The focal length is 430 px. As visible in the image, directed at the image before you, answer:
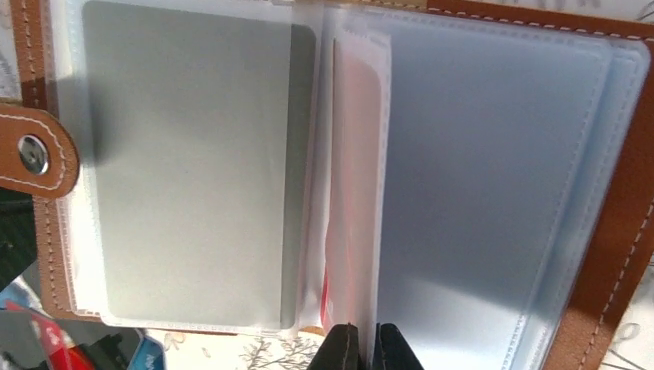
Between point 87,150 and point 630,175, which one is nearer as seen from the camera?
point 630,175

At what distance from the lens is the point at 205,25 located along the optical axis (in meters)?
0.100

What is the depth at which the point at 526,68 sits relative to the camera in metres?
0.086

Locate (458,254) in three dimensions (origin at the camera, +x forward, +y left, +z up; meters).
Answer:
(0.101, -0.032, -0.017)

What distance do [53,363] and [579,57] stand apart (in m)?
0.298

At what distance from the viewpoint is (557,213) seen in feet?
0.297

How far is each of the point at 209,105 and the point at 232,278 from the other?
0.154 feet

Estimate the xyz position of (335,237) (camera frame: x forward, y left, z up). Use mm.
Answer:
(111, -2, -14)

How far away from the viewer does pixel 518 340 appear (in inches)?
4.02

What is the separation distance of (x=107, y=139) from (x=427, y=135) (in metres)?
0.080

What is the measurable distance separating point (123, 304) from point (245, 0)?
0.091 m

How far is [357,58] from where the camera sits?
0.301 feet

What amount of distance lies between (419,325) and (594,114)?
2.55 inches

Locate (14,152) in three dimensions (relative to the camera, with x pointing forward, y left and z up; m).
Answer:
(0.111, 0.076, 0.008)

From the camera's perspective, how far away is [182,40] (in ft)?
0.335

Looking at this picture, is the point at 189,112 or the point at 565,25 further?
the point at 189,112

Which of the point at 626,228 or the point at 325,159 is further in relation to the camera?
the point at 325,159

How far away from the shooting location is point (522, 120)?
0.289 ft

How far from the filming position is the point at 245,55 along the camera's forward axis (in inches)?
3.98

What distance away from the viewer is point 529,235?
0.310 ft
